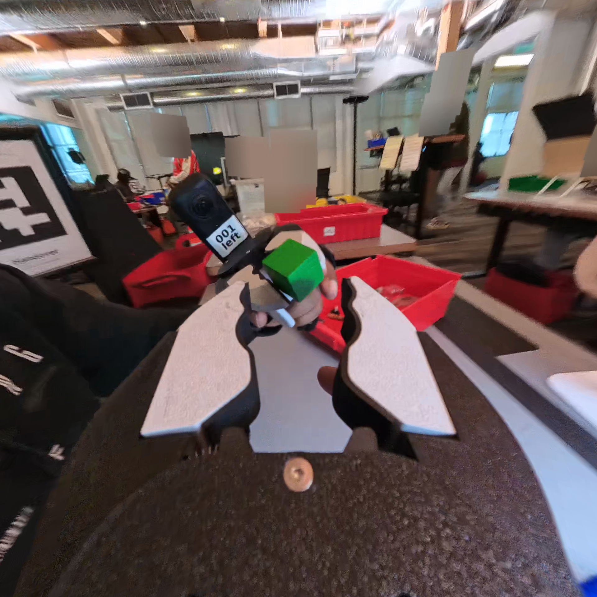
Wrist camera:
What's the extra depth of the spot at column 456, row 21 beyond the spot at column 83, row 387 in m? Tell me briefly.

Something like 2.98 m.

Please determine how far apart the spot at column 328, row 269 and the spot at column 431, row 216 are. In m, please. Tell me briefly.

Around 4.38 m.

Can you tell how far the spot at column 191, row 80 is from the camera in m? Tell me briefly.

Maybe 4.80 m.

